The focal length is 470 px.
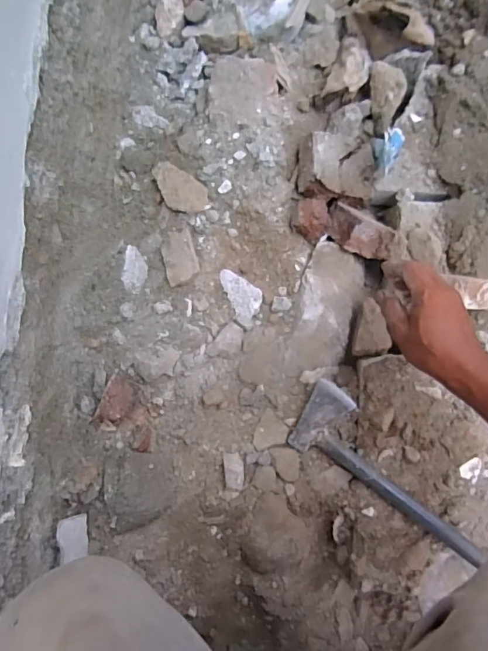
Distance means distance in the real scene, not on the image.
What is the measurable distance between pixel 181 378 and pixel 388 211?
399 mm

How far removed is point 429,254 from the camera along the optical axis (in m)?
0.617

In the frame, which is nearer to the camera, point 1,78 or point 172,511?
point 1,78

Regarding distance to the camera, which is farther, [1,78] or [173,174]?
[173,174]

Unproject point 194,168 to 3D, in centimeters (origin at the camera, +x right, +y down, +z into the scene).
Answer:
(-7.1, -22.5, 66.8)

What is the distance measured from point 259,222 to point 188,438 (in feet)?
1.029

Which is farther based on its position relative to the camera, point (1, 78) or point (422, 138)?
point (422, 138)

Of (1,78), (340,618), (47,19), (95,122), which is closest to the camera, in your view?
(1,78)

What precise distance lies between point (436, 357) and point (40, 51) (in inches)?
20.68

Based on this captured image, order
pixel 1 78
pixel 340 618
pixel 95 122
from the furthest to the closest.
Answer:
pixel 95 122
pixel 340 618
pixel 1 78

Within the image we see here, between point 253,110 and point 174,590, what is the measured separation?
64.7cm

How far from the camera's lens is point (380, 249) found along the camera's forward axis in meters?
0.638

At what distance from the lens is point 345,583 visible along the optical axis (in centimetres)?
58.8

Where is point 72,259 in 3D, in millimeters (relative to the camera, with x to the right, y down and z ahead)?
(-227, -88, 615)

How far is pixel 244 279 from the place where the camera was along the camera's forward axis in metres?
0.639

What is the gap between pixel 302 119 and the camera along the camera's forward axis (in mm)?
689

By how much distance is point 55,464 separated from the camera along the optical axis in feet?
1.950

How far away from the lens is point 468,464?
0.567m

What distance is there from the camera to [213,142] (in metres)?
0.668

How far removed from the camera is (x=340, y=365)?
64.7 cm

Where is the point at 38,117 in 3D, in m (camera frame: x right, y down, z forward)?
(-0.235, -0.237, 0.531)

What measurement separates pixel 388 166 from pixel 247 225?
0.671ft

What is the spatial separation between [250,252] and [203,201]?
0.098 meters
